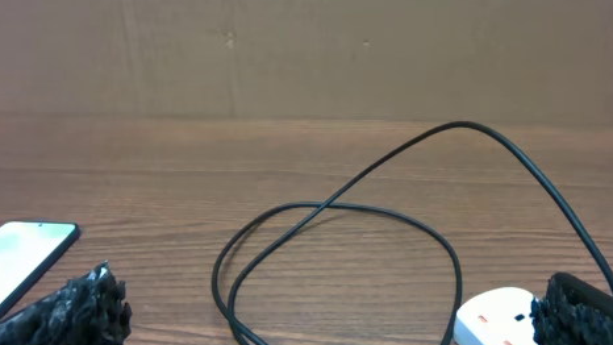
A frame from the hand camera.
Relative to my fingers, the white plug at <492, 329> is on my right.
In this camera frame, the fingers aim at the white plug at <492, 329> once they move down.
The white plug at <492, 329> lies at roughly 275 mm from the camera.
